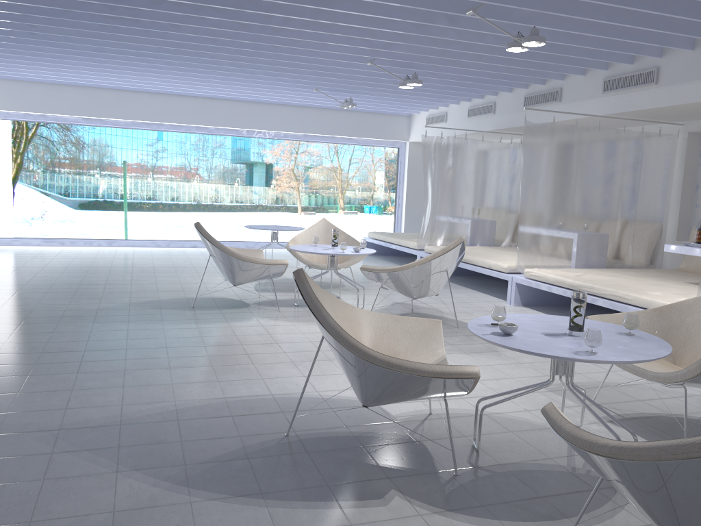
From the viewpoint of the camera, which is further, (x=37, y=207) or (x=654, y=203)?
(x=37, y=207)

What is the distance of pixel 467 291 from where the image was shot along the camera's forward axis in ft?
22.9

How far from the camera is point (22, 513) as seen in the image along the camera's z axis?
200cm

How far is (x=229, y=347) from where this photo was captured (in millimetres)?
4126

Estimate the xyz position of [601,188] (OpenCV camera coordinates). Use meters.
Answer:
(2.65, -0.79, 6.42)

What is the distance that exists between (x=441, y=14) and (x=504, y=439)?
3.53 meters

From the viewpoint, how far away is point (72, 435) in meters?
2.61

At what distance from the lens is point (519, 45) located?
463 centimetres

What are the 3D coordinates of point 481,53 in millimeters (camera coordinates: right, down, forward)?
(1263, -2016, 5851)

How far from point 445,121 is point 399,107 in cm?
89

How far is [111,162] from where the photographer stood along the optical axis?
436 inches

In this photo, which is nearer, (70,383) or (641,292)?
(70,383)

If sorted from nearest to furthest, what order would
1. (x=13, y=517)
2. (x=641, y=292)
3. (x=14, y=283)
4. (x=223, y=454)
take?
1. (x=13, y=517)
2. (x=223, y=454)
3. (x=641, y=292)
4. (x=14, y=283)

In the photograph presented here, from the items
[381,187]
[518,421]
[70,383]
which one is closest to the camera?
[518,421]

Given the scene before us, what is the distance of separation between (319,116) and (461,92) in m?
3.06

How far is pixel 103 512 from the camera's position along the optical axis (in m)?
2.03

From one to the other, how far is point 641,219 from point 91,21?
5851mm

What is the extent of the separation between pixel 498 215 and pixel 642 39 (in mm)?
3633

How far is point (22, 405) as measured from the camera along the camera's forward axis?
2.92 m

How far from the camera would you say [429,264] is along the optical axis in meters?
4.91

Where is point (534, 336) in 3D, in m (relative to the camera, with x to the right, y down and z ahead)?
(0.77, 0.31, 2.53)

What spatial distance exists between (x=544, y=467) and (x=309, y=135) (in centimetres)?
871

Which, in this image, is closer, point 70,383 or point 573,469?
point 573,469
